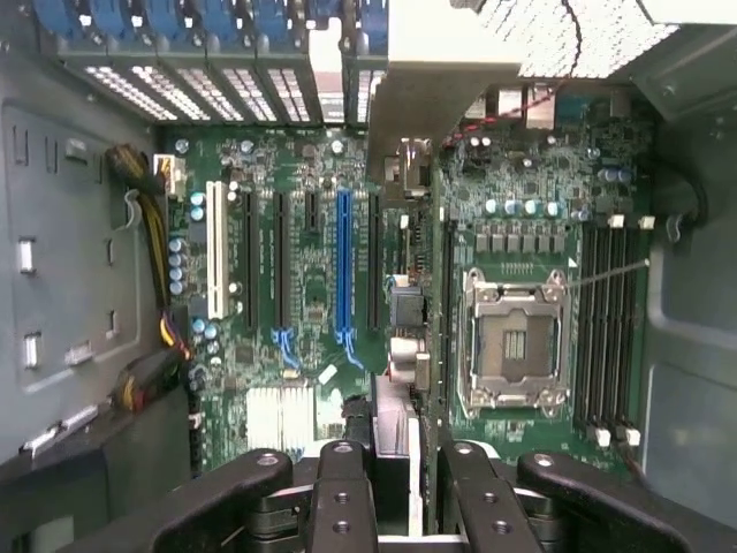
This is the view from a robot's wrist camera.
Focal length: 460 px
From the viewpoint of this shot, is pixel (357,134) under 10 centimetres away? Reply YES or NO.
NO
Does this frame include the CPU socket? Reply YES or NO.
YES
